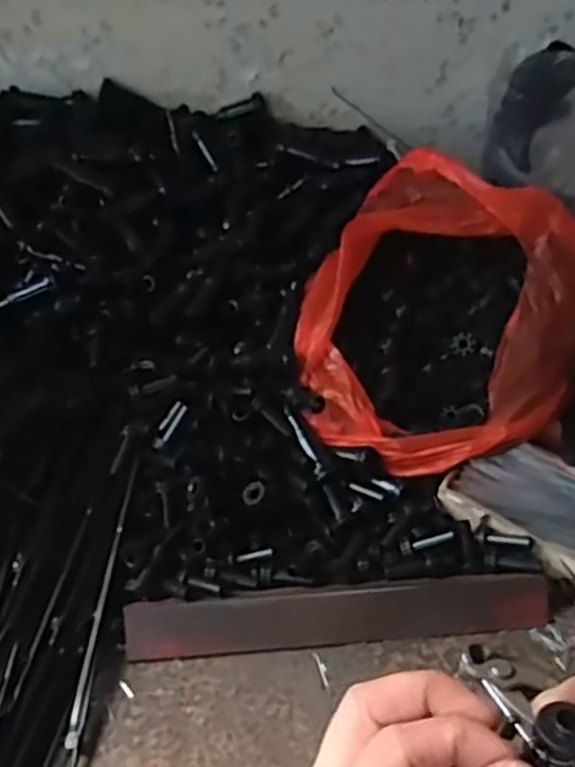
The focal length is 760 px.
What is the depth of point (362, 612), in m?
0.51
